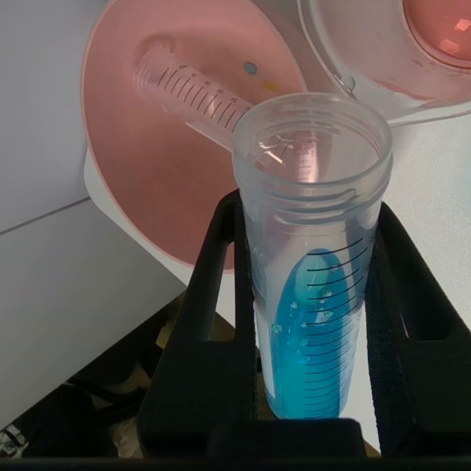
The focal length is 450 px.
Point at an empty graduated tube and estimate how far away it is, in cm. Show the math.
Position in the image: (191, 100)
Opposite edges: (178, 117), (204, 75)
Apparent size = √((204 - 178)² + (117 - 75)²) = 49 px
Actual size ≈ 2.7 cm
Depth = focal length × actual size / apparent size = 450 × 2.7 / 49 = 24.8 cm
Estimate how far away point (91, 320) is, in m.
0.637
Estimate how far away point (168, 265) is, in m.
0.392
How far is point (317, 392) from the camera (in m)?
0.131
